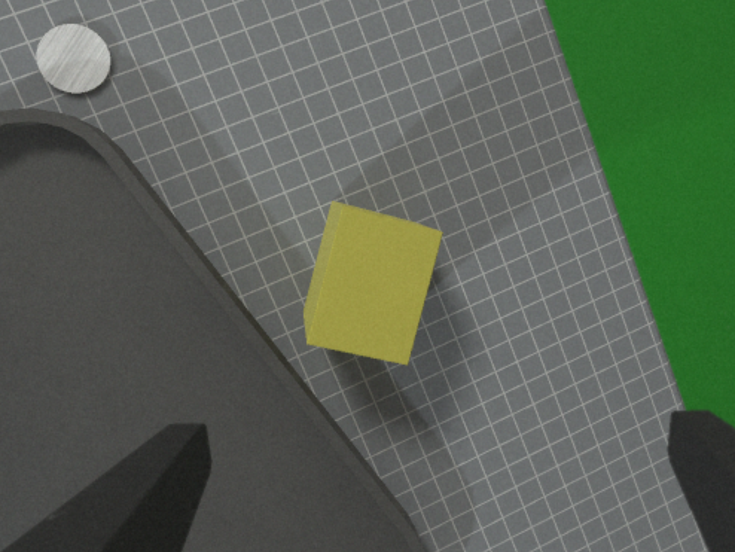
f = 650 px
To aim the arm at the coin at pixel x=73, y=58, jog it 12.4 cm left and 6.0 cm up.
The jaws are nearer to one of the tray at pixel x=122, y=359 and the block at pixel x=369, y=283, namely the block.
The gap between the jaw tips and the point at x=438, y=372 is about 14.7 cm.
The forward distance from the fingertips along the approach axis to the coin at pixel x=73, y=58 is 13.1 cm.
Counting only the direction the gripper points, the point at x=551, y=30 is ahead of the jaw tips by 17.3 cm.
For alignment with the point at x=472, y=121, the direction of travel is right.
